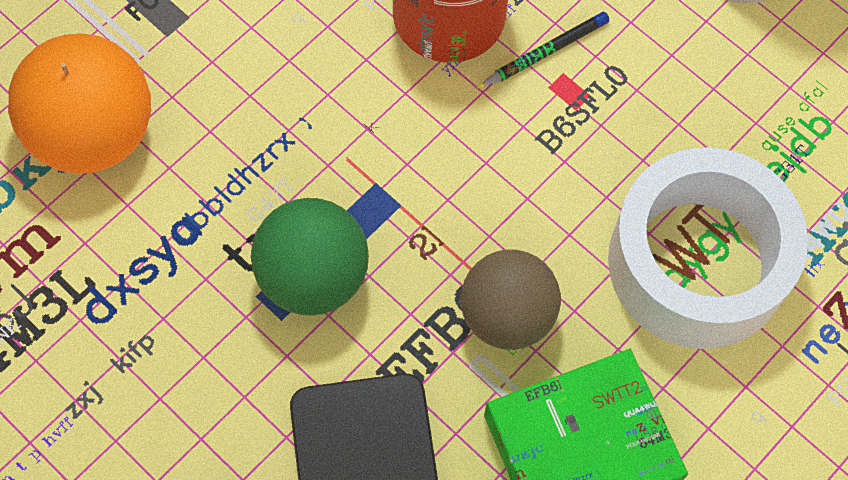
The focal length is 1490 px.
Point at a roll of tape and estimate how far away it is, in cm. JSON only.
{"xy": [728, 194], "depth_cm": 87.2}
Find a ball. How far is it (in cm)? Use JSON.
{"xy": [309, 256], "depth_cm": 81.0}
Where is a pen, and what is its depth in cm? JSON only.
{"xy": [547, 49], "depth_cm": 92.3}
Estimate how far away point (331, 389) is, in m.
0.841
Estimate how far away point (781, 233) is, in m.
0.838
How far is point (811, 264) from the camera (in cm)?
88.3
